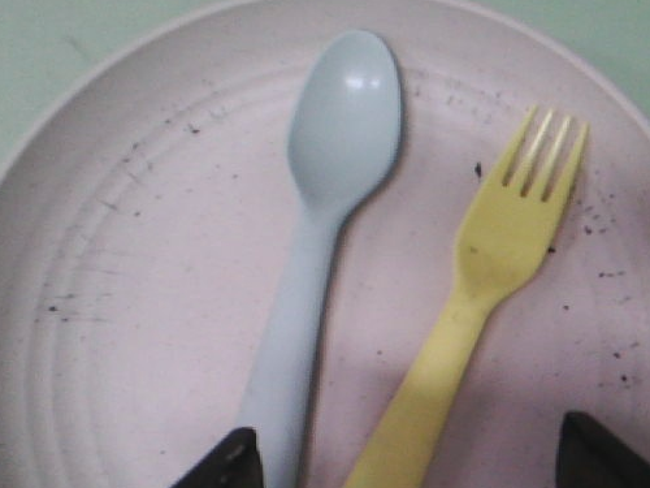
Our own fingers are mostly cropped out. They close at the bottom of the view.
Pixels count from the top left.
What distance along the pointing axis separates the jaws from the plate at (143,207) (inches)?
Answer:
approximately 3.4 inches
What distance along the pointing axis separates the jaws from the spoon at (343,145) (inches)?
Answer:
approximately 3.4 inches
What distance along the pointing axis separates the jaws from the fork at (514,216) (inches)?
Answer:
approximately 3.0 inches
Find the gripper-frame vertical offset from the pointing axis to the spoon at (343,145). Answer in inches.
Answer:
1.8 inches up
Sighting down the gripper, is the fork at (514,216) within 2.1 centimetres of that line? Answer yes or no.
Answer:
no
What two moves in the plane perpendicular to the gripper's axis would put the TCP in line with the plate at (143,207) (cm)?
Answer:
7.9 centimetres to the left / 2.9 centimetres up
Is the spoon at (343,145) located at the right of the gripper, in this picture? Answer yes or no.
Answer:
no
